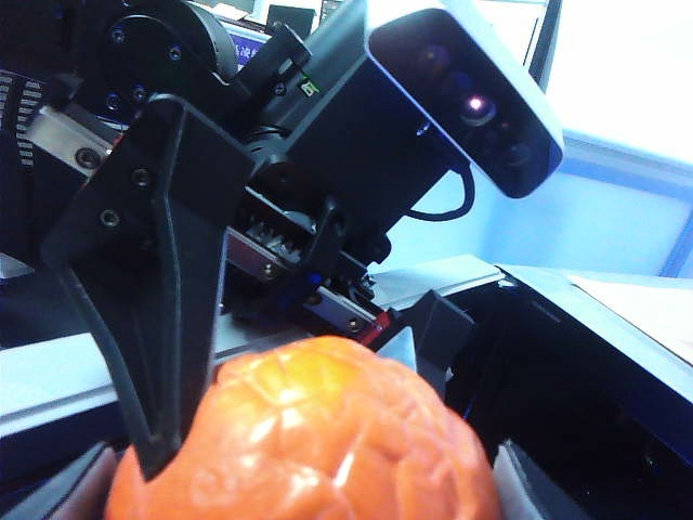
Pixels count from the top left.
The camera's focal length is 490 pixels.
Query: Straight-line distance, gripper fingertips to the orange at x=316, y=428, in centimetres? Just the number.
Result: 1.8
